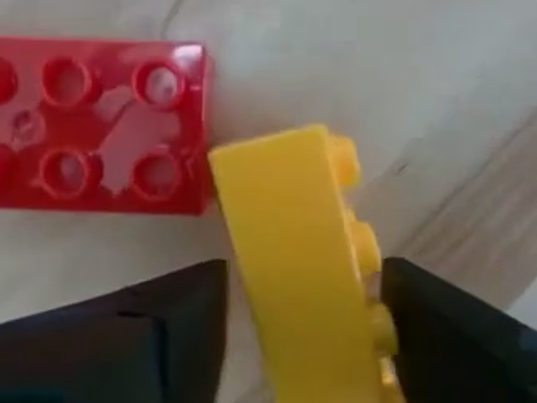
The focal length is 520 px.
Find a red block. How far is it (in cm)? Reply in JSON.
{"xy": [29, 122], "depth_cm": 9.2}
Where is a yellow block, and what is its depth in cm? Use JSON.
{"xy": [306, 284], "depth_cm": 8.6}
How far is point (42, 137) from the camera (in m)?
0.092
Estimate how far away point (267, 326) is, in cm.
8.7
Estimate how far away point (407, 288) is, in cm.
8.9
